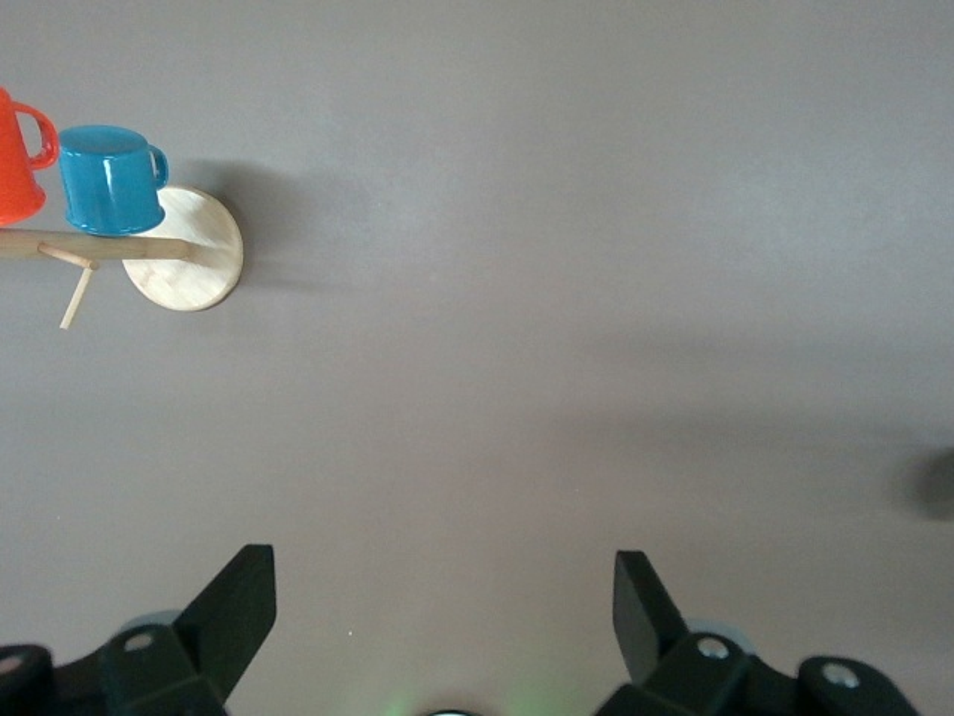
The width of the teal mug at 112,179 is 0.09 m.
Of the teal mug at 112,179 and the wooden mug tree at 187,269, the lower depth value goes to the teal mug.
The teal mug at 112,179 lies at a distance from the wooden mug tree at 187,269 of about 0.16 m.
